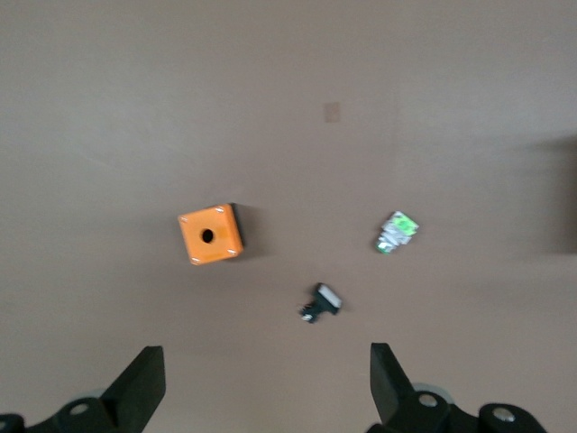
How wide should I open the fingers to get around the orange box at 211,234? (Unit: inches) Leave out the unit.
3.2
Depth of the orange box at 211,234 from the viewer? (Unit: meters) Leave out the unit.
0.526
